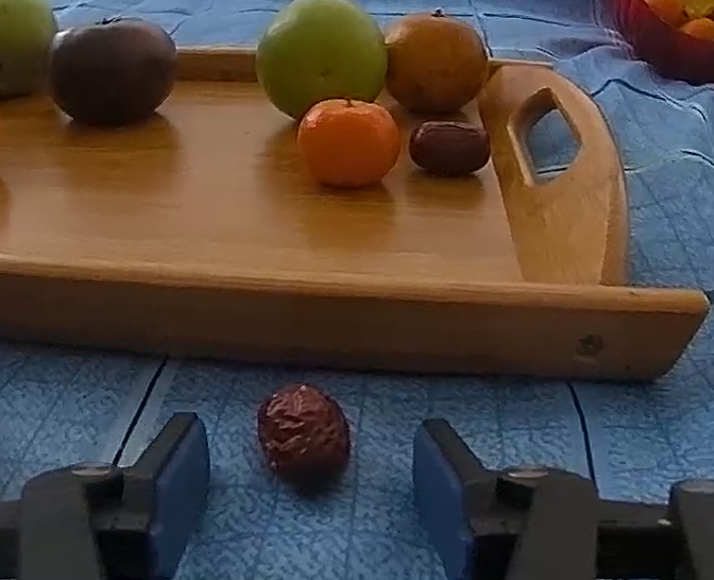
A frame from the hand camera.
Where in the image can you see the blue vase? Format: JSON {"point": null}
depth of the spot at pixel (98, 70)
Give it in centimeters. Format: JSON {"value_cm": 33}
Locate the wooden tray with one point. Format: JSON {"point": [147, 288]}
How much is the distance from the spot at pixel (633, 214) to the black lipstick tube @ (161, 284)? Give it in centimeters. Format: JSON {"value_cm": null}
